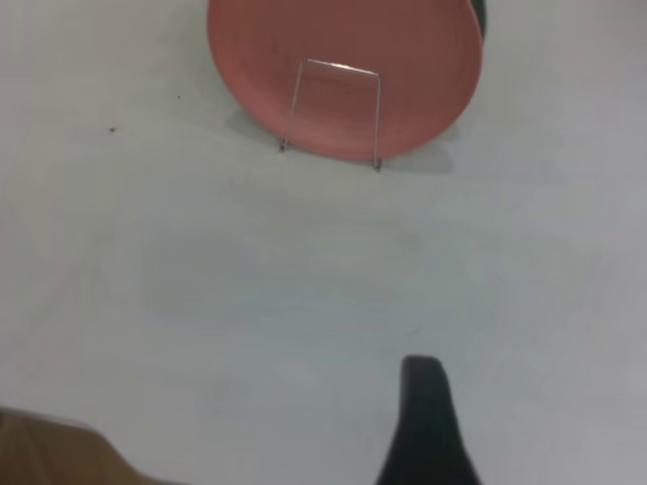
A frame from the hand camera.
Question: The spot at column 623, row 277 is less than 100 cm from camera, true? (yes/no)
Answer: yes

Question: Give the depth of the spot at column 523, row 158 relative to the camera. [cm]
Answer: approximately 54 cm

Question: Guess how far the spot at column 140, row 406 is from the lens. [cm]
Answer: approximately 42 cm

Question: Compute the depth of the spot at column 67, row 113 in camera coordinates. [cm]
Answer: approximately 54 cm

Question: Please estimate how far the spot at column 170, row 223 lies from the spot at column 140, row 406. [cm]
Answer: approximately 15 cm

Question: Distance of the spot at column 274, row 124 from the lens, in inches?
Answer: approximately 21 in

